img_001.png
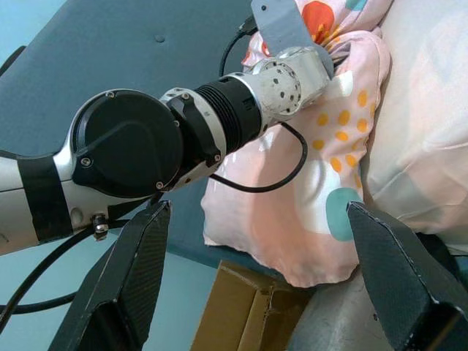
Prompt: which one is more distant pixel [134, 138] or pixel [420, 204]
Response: pixel [420, 204]

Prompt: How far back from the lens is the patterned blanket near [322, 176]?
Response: 0.275 metres

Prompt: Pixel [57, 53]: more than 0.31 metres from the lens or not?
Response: yes

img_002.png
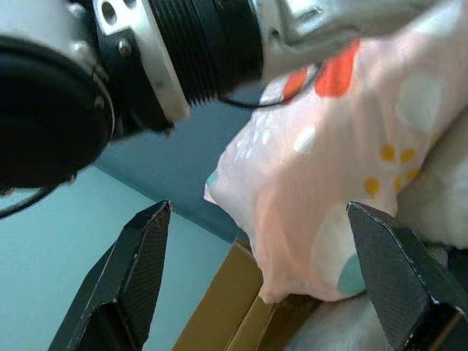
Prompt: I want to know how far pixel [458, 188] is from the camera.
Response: 0.226 metres

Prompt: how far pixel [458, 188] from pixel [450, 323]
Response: 0.207 metres

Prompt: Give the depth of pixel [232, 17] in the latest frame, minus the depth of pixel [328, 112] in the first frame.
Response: -0.184 metres

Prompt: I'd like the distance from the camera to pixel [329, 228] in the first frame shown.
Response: 0.261 metres

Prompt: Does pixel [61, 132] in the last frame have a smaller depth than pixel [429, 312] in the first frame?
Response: no

